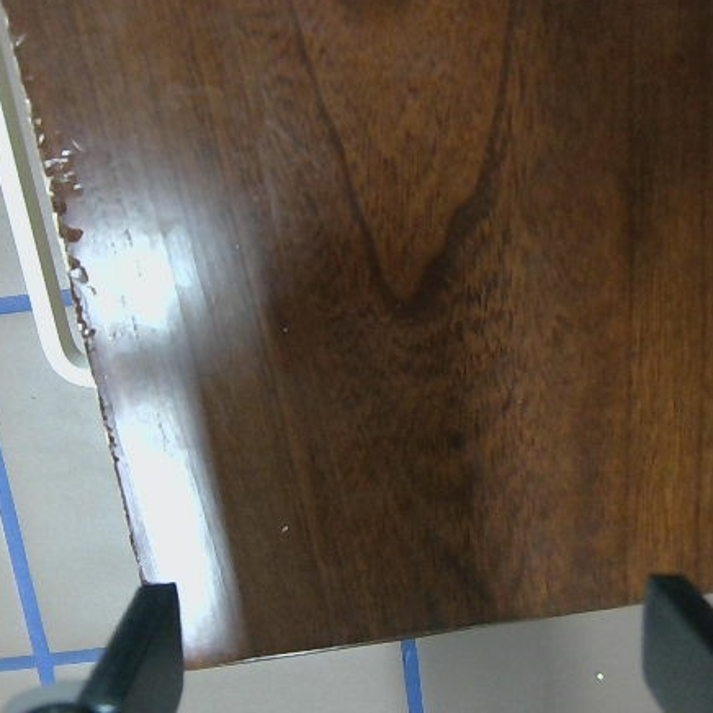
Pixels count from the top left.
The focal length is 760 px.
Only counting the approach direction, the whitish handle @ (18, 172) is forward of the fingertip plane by 12.6 centimeters.
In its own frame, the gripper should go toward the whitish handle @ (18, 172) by 13.3 centimeters to the left and 9.9 centimeters up.
